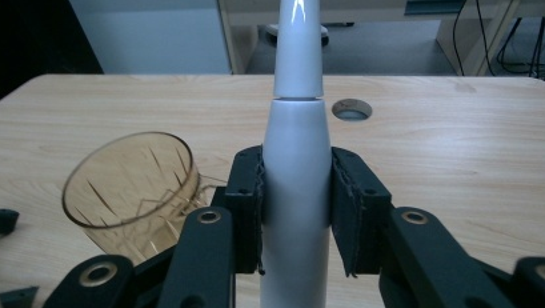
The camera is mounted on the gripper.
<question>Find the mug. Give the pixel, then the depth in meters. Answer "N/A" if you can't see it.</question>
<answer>[131, 186], 0.214 m</answer>
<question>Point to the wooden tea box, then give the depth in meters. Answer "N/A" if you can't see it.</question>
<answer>N/A</answer>
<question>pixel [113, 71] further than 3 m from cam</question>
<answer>No</answer>
